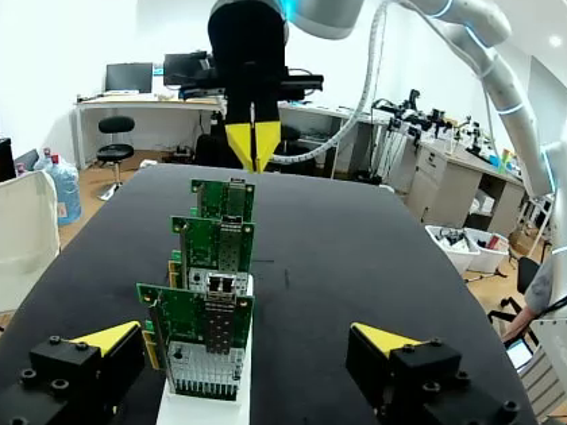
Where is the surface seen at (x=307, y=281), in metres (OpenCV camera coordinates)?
(0.034, 0.096, 0.391)

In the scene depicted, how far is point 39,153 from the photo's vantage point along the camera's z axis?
1709mm

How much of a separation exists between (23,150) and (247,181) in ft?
7.039

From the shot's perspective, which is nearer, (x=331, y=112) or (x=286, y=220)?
(x=286, y=220)

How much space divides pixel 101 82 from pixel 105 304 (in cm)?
320.6

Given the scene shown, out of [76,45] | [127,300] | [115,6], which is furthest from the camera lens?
[115,6]

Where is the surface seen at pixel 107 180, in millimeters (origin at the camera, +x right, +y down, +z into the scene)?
(-1601, -316, 2237)

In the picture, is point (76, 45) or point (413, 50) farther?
point (413, 50)

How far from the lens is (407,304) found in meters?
0.374

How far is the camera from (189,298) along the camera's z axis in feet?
0.465

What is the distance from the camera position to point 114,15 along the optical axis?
221.2 cm

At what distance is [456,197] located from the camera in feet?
5.963

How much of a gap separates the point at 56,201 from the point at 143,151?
7.514 feet

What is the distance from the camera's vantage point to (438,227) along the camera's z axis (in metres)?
1.896

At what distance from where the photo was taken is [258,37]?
0.223m

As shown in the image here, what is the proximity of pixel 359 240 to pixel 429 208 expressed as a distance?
64.65 inches

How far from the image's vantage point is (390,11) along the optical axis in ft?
7.774
